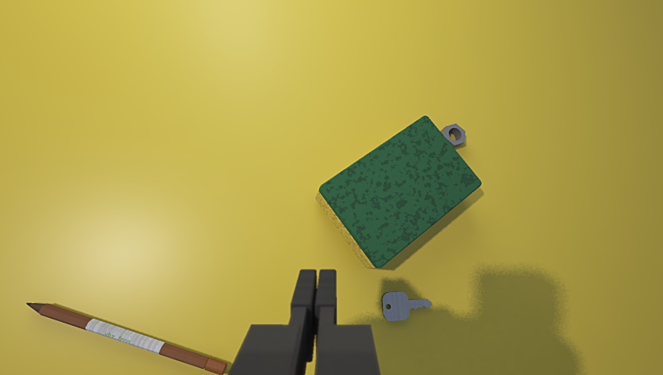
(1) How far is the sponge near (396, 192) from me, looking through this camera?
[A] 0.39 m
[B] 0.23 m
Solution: B
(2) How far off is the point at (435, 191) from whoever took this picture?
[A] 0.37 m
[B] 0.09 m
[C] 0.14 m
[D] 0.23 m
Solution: D
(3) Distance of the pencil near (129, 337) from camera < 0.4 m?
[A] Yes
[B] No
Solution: A
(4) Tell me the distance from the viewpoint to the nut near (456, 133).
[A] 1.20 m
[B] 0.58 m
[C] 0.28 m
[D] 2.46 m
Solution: C
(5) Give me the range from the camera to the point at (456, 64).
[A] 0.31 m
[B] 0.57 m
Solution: A
